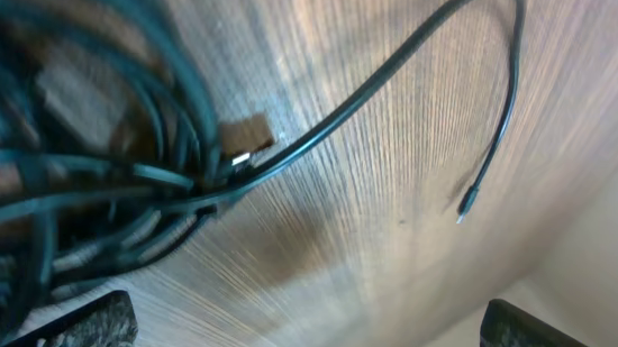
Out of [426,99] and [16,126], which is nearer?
[16,126]

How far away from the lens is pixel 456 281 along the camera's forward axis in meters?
0.47

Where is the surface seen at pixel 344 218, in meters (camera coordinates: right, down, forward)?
(0.020, 0.025, 0.202)

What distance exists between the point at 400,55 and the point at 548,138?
0.20 meters

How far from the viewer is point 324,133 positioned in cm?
14.2

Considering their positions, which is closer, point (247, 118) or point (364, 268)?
point (247, 118)

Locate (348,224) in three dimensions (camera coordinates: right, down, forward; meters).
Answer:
(0.023, 0.029, 0.209)

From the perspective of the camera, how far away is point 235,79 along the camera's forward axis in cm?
10.9

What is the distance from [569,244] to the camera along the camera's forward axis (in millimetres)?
640

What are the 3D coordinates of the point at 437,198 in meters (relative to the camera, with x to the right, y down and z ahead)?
(0.088, 0.017, 0.246)

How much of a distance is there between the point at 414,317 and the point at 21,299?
47.6cm

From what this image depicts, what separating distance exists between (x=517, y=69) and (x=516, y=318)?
0.14 m

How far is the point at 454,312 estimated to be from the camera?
0.67 metres

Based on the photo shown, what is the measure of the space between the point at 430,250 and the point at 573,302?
0.61 meters

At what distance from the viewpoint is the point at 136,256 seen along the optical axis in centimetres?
14.0

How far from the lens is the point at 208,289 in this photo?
0.18 m

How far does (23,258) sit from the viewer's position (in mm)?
115

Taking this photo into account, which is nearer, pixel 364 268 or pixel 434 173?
pixel 434 173

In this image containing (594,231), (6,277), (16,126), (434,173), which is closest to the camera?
(16,126)

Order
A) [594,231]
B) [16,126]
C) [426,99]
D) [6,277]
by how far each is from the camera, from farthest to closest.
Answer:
[594,231] > [426,99] > [6,277] > [16,126]

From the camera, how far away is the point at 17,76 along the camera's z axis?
0.267ft

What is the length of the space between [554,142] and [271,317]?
0.26 metres

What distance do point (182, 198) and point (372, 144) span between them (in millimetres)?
85
